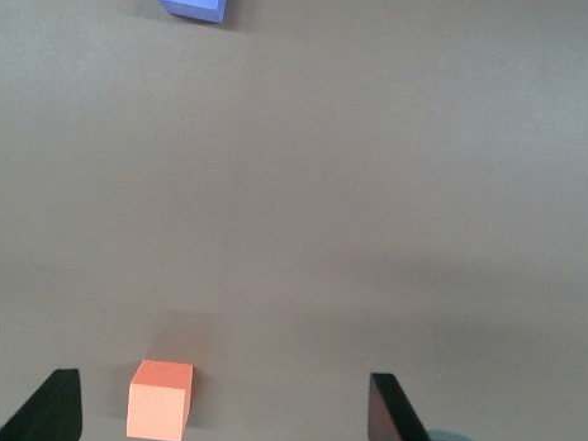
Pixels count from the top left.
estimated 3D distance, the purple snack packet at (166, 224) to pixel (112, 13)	Can't see any purple snack packet
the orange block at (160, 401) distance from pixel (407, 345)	0.29 meters
